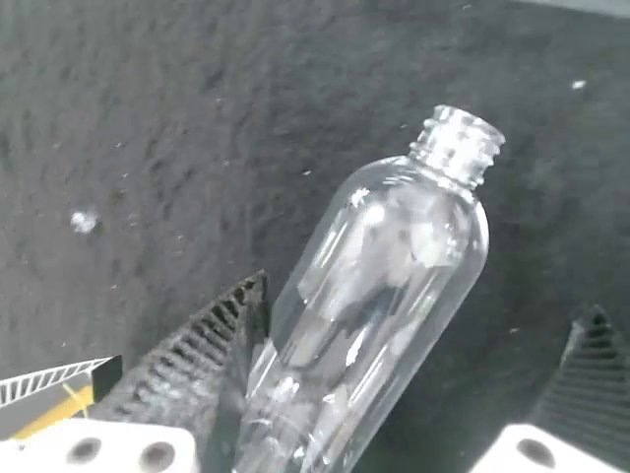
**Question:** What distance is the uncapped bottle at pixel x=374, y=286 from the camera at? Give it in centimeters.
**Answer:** Close to 11.1 cm.

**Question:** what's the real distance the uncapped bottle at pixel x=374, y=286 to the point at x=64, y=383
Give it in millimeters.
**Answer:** ~129 mm

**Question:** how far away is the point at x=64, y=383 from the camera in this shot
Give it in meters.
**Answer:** 0.168 m.

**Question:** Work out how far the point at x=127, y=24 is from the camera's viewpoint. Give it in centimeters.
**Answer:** 19.3 cm.

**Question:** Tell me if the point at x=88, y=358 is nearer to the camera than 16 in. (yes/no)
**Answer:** yes

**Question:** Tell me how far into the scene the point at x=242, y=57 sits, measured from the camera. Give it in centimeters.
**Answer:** I'd estimate 16.5 cm.

